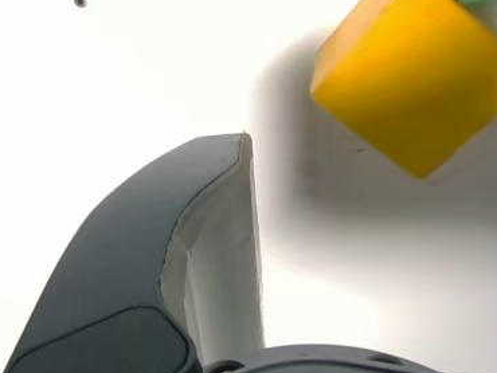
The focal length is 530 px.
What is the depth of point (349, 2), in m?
0.162
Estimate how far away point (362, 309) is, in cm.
22.7
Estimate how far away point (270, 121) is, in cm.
18.8
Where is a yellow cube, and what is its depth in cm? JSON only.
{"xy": [413, 73], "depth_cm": 13.1}
